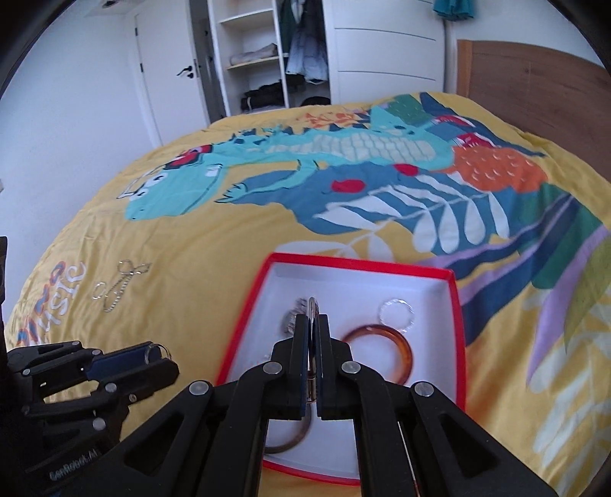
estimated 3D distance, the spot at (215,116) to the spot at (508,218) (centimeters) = 200.6
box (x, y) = (359,264)
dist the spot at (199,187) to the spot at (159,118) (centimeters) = 205.4
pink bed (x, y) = Not in this picture
